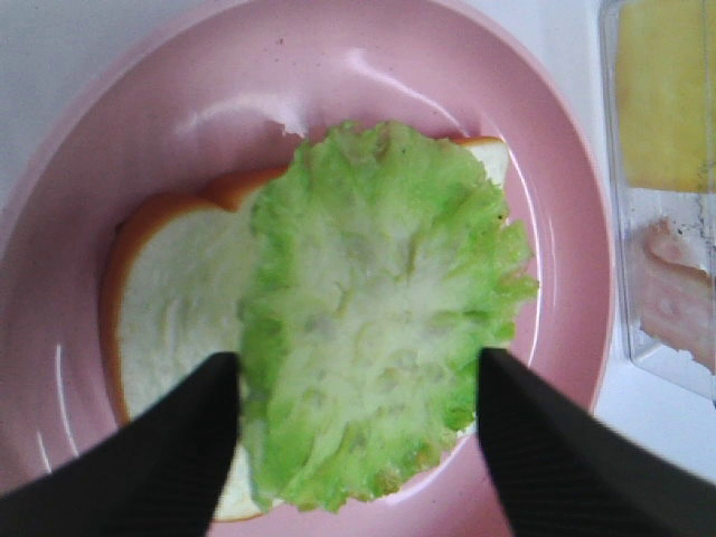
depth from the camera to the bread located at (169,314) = 14 centimetres.
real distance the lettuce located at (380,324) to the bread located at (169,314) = 6 centimetres.
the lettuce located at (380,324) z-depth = 17 centimetres.
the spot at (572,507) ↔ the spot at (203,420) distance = 6 centimetres.
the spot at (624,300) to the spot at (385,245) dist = 17 centimetres.
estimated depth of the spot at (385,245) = 16 centimetres.
